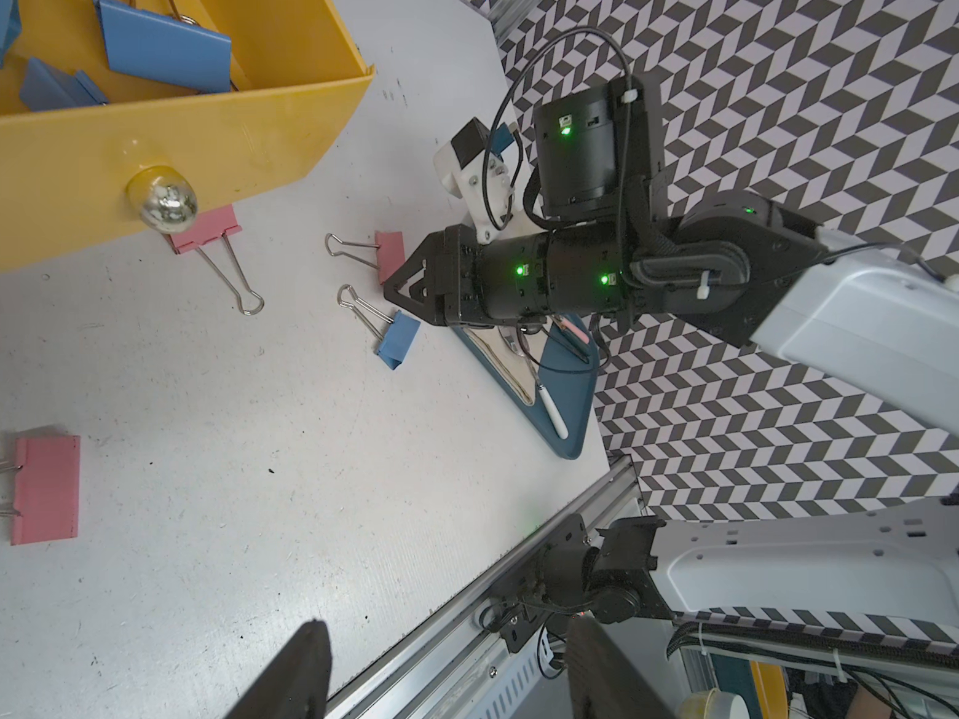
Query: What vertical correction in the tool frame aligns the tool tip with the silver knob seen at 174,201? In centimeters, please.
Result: It's 7.9 cm up.
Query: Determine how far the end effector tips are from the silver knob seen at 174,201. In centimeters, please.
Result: Something like 17.5 cm.
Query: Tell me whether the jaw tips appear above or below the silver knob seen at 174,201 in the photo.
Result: In the photo, the jaw tips are below the silver knob seen at 174,201.
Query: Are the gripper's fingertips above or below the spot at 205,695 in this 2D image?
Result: The gripper's fingertips appear above the spot at 205,695 in the 2D image.
